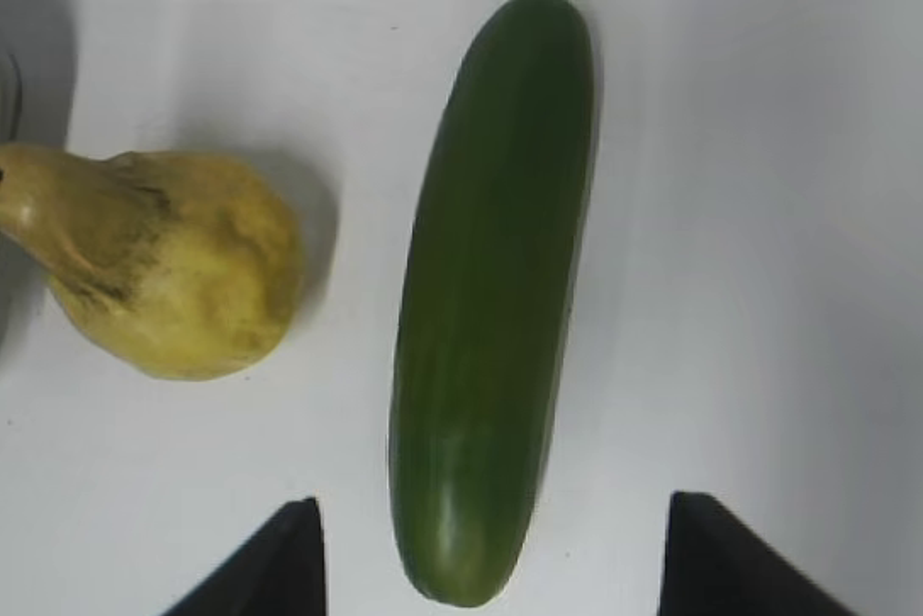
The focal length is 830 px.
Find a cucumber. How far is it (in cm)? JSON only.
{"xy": [489, 280], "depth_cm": 22.2}
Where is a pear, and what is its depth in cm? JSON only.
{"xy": [168, 253], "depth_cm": 21.3}
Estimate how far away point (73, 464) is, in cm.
28.5
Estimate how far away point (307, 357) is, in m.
0.272
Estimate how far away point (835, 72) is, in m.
0.246
